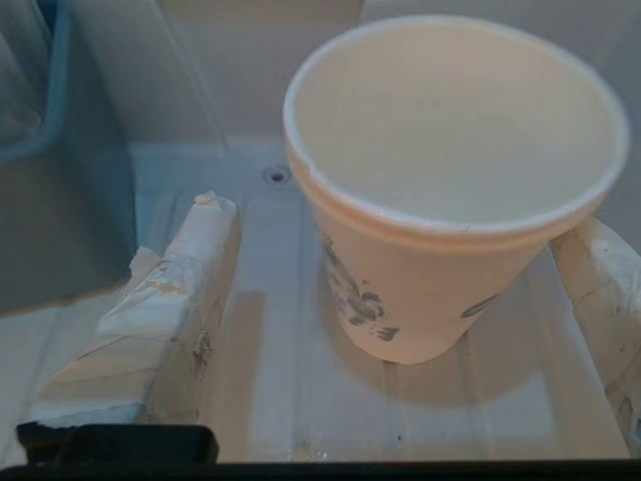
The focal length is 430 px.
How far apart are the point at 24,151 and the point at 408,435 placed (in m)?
0.200

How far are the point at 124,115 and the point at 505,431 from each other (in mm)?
295

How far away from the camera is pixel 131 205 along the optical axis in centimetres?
27.8

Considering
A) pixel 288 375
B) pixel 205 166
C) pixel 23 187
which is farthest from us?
pixel 205 166

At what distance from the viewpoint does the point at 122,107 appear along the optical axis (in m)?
0.291

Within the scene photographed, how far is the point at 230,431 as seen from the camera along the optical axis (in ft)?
0.697

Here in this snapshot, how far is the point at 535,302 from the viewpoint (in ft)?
0.788

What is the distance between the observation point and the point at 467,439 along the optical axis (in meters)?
0.205

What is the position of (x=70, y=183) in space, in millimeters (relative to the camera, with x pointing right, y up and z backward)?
(-101, 23, -186)

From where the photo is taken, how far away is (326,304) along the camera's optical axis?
0.246 metres

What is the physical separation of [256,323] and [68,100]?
136 mm

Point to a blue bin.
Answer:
(11, 187)

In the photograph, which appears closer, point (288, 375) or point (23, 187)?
point (23, 187)

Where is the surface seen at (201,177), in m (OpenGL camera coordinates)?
(-0.079, 0.042, -0.298)

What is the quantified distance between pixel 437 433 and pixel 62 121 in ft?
0.696

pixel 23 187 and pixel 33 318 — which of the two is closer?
pixel 23 187

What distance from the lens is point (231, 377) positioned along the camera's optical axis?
0.227 meters

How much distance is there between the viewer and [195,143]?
0.313 metres
